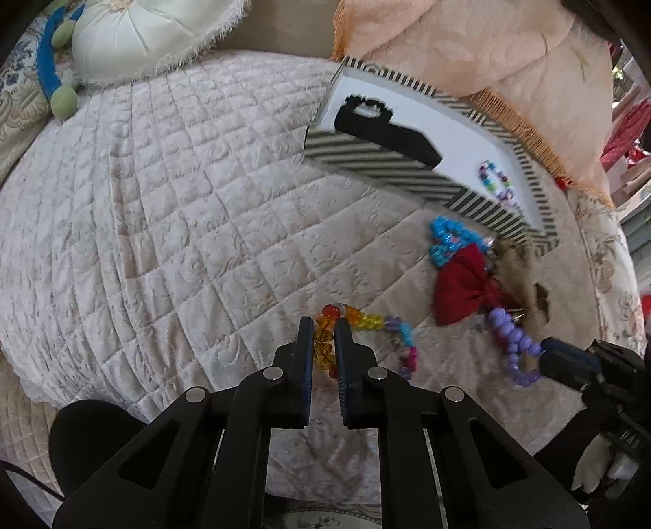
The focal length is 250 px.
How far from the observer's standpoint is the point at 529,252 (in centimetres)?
15.9

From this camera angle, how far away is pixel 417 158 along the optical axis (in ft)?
0.69

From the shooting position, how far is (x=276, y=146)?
214mm

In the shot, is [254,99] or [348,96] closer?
[254,99]

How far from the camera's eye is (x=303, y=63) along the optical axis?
1.031 feet

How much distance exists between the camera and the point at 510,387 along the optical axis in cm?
15.9

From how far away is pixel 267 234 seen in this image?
0.17m

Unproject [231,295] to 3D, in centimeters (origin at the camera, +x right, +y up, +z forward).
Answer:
(-5.7, -1.8, 14.9)

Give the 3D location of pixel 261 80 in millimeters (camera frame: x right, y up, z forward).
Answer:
(-83, 256, 269)

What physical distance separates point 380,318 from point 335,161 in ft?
0.46

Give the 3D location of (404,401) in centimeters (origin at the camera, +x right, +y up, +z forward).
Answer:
(2.4, -4.0, 6.4)

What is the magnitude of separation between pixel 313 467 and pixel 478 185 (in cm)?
33.1

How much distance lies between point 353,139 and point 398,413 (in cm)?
18.9

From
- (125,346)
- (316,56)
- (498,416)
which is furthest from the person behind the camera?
(316,56)

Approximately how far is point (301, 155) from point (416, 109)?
22.4 cm

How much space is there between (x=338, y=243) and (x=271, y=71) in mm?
307

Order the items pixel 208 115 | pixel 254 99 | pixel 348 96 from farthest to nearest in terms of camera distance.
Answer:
pixel 348 96 > pixel 254 99 > pixel 208 115

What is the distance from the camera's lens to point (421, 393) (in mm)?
71

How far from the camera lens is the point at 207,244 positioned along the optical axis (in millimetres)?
160

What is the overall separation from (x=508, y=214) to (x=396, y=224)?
5.11 inches

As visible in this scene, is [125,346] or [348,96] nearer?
[125,346]

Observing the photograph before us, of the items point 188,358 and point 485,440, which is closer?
point 485,440

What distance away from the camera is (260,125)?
0.737 feet
